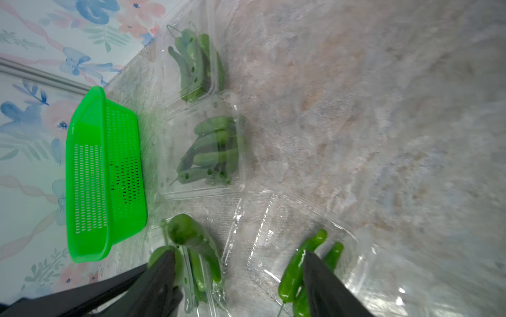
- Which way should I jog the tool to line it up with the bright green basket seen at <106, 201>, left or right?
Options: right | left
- left
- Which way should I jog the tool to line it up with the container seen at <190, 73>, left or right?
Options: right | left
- left
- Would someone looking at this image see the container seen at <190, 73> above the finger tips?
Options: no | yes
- yes
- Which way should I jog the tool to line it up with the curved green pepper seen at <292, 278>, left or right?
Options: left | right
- right
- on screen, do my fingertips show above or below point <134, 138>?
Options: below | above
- below
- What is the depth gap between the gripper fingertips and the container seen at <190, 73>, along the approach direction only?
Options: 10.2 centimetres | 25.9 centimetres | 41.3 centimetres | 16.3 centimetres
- 25.9 centimetres
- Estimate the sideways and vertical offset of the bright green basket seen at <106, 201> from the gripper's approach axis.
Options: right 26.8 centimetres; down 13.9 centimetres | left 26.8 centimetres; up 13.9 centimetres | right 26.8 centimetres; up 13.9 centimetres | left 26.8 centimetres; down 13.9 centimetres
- left 26.8 centimetres; down 13.9 centimetres
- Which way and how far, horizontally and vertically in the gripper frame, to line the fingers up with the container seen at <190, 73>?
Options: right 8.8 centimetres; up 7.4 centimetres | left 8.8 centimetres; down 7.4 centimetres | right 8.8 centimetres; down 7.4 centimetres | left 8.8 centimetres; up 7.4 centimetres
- left 8.8 centimetres; up 7.4 centimetres
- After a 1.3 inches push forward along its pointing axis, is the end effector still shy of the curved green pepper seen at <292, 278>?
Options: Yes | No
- Yes
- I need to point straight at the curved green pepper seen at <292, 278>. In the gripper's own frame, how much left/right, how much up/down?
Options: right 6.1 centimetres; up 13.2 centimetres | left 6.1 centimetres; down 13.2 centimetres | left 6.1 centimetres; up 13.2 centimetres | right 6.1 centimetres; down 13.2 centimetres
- right 6.1 centimetres; down 13.2 centimetres
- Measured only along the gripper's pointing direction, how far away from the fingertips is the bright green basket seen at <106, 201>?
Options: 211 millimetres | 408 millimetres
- 211 millimetres
